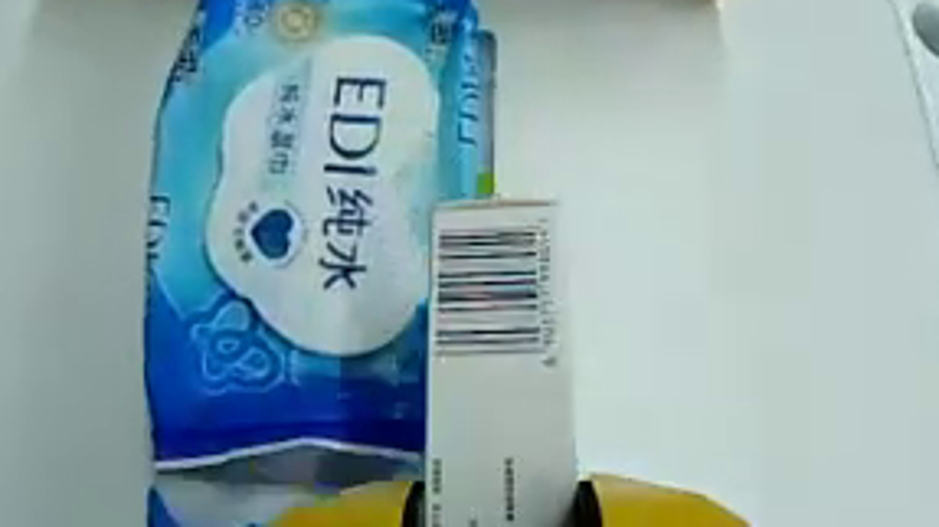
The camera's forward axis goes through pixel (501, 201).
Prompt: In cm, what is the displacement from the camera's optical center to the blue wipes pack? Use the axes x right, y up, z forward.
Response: (-6.0, 2.9, 23.1)

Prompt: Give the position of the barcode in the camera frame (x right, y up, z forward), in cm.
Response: (-0.3, -1.9, 13.9)

